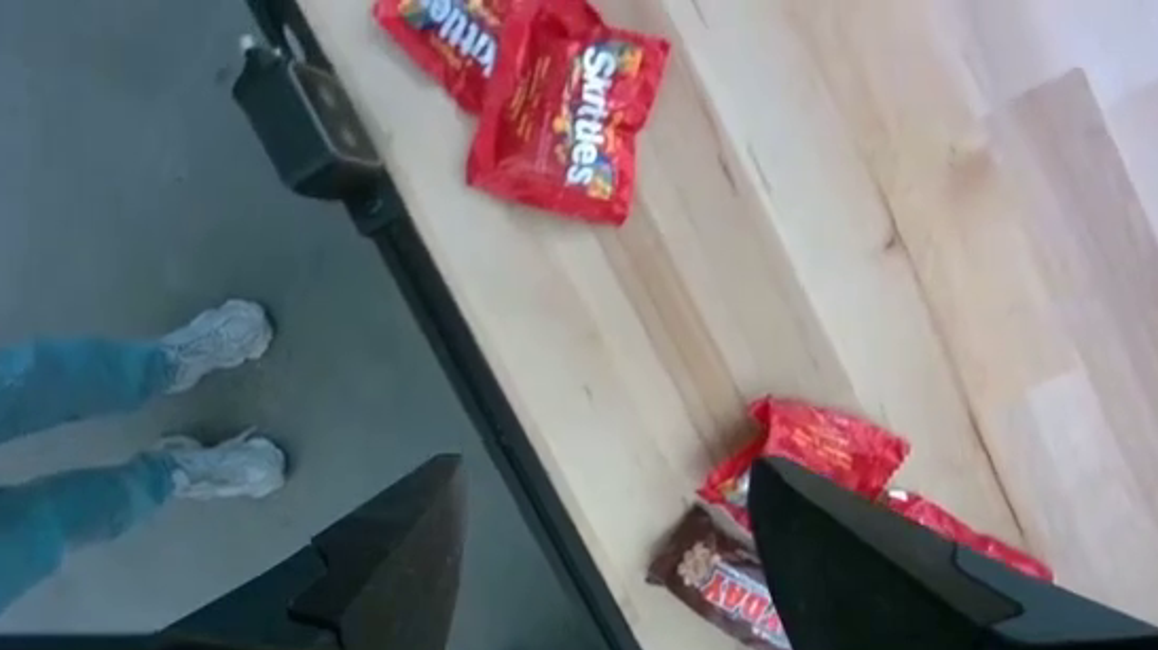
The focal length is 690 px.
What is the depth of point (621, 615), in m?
0.336
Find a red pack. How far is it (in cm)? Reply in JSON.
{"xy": [576, 73], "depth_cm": 28.0}
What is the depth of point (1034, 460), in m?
0.298
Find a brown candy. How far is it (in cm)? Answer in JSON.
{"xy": [708, 570], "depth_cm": 30.1}
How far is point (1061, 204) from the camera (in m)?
0.282
